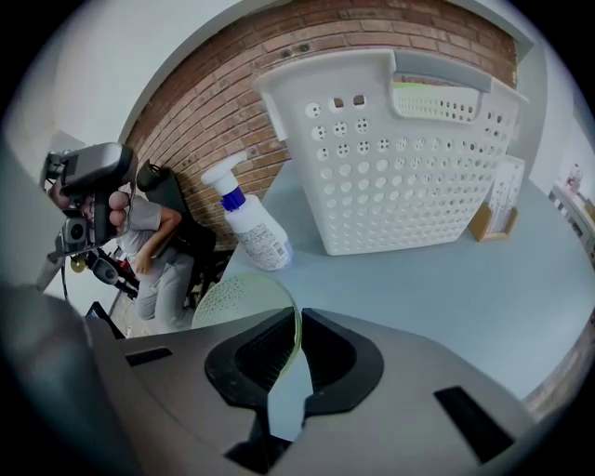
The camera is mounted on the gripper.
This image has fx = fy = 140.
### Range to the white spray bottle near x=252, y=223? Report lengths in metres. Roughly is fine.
about 0.16m

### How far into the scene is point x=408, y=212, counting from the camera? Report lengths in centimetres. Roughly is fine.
about 13cm

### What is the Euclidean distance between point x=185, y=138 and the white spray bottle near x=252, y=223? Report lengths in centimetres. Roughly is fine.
about 91cm

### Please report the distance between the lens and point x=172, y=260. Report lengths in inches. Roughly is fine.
about 27in

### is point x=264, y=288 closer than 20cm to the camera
yes

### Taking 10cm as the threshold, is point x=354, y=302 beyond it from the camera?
yes

